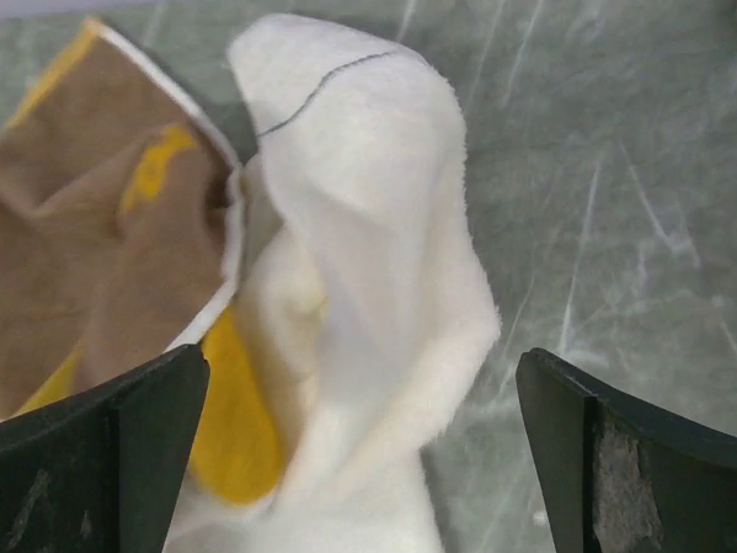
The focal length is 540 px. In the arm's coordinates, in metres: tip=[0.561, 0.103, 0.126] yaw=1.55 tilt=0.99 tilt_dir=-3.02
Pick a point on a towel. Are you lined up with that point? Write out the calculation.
Towel: at (369, 317)
Going straight down, the gripper lands at: (394, 357)
Error right in the picture ≈ -0.007 m
Error up in the picture ≈ 0.014 m
Picture right, in the arm's axes = (cos(yaw), sin(yaw)) = (cos(1.55), sin(1.55)) = (0.021, 1.000)
Picture up, in the arm's axes = (-sin(yaw), cos(yaw)) = (-1.000, 0.021)
Move = error right × picture right + error up × picture up = -0.007 × (0.021, 1.000) + 0.014 × (-1.000, 0.021) = (-0.014, -0.007) m
Target = tip + move = (0.561, 0.103) + (-0.014, -0.007) = (0.547, 0.096) m
Distance to move = √((-0.014)² + (-0.007)²) = 0.016 m
Lined up (within 0.02 m)? 0.016 < 0.02, so yes
